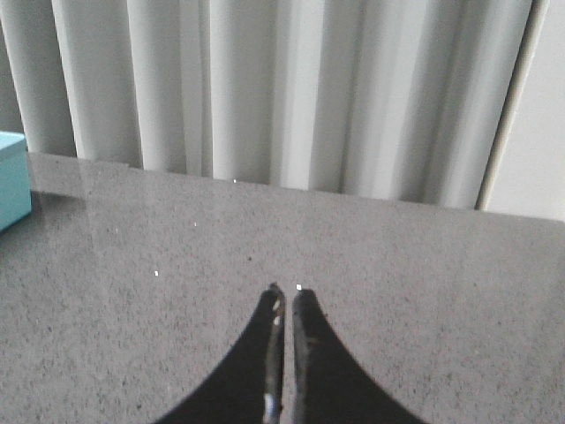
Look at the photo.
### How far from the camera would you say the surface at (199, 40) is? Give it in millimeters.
About 638 millimeters.

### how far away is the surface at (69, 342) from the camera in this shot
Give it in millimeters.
Its depth is about 376 millimeters.

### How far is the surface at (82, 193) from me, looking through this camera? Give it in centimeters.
About 63 centimeters.

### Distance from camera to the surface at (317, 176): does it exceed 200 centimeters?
No

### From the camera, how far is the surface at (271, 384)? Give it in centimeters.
Close to 7 centimeters.

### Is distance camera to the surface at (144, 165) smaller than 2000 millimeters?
Yes

